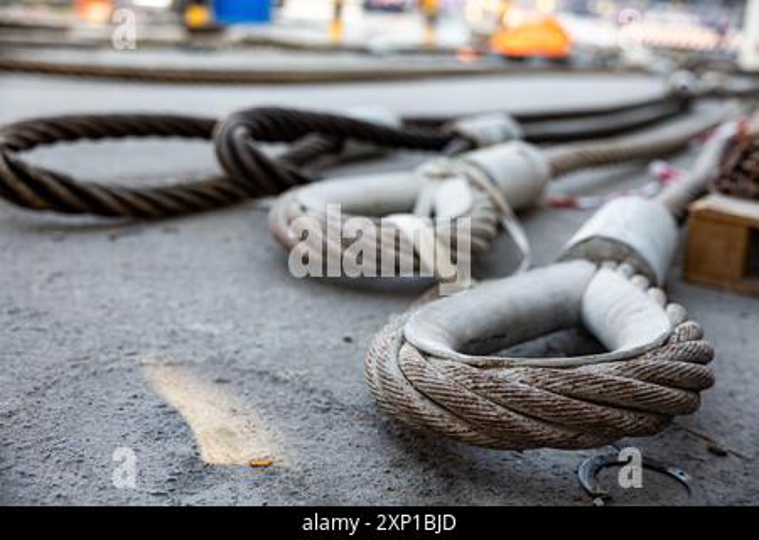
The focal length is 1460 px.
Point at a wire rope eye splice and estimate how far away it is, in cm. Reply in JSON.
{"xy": [446, 206], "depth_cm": 289.8}
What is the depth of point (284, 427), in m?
2.264
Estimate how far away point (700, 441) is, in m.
2.291
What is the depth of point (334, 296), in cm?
274.3
